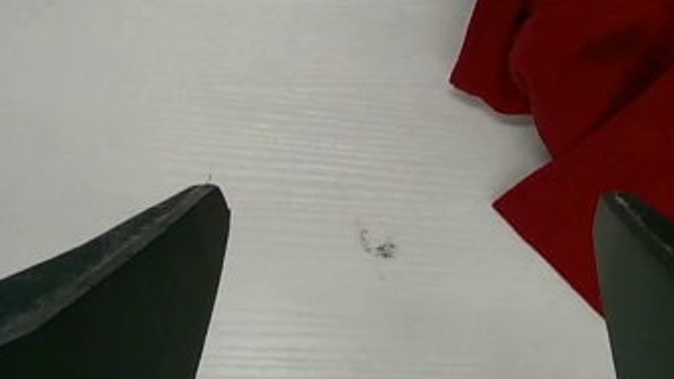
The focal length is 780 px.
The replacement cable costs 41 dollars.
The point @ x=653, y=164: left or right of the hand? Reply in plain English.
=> Relative to my fingers, the point @ x=653, y=164 is on my right.
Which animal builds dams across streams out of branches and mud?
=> The beaver builds dams out of branches and mud.
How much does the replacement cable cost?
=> The replacement cable costs 41 dollars.
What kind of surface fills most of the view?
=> A white surface with faint grain lines
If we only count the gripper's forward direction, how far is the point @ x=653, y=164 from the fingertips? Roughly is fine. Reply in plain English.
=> Only counting the approach direction, the point @ x=653, y=164 is forward of the fingertip plane by 4 inches.
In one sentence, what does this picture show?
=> It shows a gripper's two dark fingers over a white surface, with a piece of red cloth lying at the right.
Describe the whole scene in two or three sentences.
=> A pale, faintly grained surface with a few small dark scuff marks is seen from above. A rumpled piece of red fabric lies at the right side. The dark fingers of a gripper reach in from the lower left and lower right edges.
